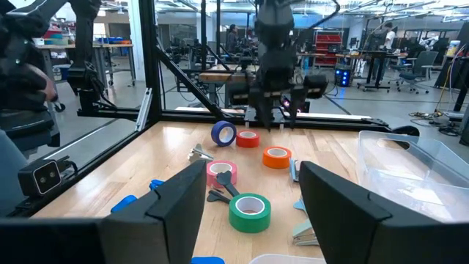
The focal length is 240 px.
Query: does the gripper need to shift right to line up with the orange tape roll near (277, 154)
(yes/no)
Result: Yes
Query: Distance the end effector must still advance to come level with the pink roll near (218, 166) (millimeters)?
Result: Approximately 313 millimeters.
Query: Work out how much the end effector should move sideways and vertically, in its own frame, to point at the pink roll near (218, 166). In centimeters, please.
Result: Move 4.1 centimeters to the left and 16.7 centimeters down.
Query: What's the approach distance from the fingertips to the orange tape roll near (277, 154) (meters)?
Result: Around 0.375 meters forward.
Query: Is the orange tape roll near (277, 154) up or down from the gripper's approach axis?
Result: It's down.
